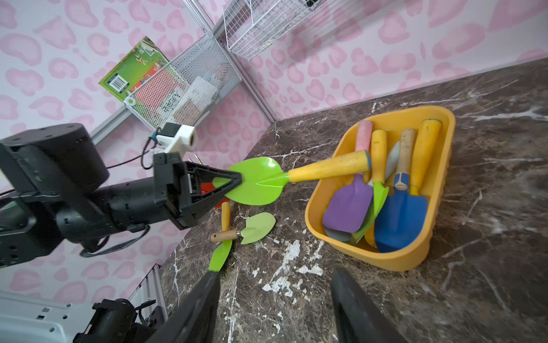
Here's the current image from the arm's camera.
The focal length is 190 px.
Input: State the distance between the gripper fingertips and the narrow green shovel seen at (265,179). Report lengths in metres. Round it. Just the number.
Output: 0.19
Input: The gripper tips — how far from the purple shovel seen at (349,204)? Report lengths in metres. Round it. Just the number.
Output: 0.26
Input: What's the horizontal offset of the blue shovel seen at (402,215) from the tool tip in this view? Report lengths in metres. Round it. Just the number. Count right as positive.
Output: 0.18
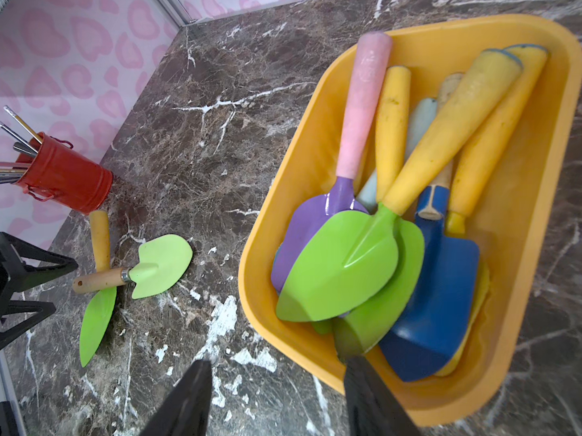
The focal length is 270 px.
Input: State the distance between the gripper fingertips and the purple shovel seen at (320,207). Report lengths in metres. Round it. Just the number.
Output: 0.16
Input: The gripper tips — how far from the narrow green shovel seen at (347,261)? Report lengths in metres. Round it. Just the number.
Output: 0.12
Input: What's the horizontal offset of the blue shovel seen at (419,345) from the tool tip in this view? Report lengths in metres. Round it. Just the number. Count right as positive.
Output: 0.10
